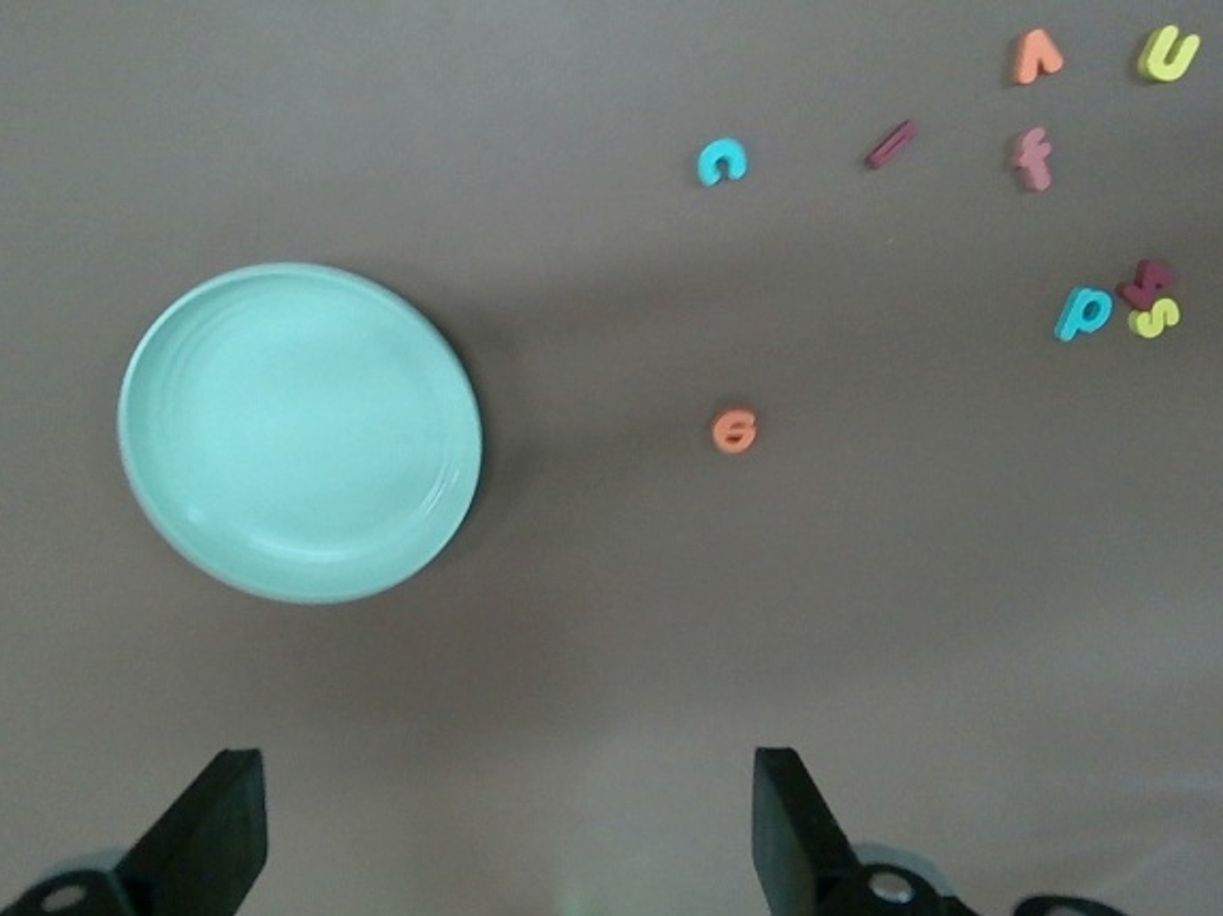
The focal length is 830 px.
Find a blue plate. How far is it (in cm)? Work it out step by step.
Position in the image: (297, 423)
Edge pixels: (136, 351), (464, 515)
Apparent size = √((464 - 136)² + (515 - 351)²) = 367 px
Actual size ≈ 19.7 cm
Distance from the camera = focal length · actual size / apparent size = 830 · 19.7 / 367 = 44.6 cm
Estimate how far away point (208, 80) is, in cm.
41.4
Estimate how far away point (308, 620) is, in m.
0.526
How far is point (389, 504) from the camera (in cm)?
49.3
